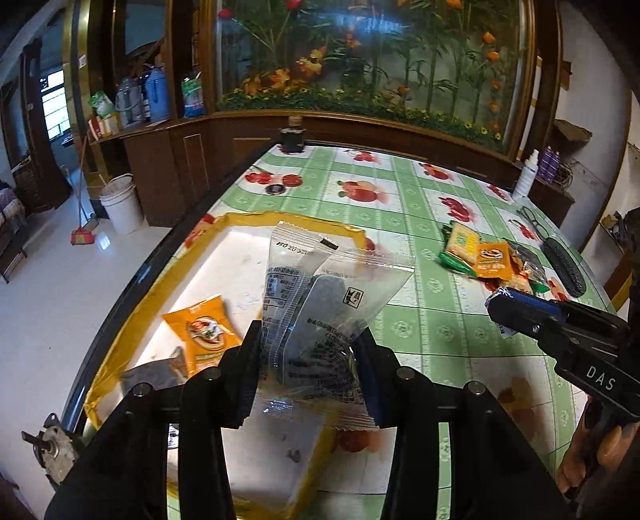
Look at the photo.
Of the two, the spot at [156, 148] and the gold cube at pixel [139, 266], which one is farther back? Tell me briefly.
This photo doesn't show any gold cube.
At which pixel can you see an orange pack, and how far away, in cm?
[202, 330], 19.9 centimeters
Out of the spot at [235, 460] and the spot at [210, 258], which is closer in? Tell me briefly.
It's the spot at [235, 460].
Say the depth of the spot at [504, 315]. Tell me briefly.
Maybe 11.7 centimeters.
